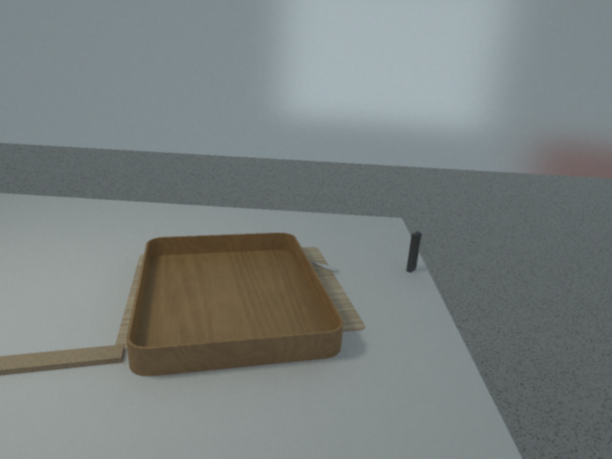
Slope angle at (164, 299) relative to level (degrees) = 0
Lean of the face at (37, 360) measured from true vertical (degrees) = 90
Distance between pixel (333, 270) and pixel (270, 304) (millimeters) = 129
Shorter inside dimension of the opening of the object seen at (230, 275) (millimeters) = 207
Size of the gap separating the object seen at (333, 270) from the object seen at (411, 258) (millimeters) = 100
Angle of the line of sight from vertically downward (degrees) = 69
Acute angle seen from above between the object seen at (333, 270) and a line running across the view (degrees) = 33
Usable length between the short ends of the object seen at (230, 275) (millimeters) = 260
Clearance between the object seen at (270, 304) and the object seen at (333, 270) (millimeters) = 18
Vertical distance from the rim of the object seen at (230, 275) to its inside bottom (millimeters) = 28
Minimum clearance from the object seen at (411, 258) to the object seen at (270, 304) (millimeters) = 148
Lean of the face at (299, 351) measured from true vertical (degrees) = 0
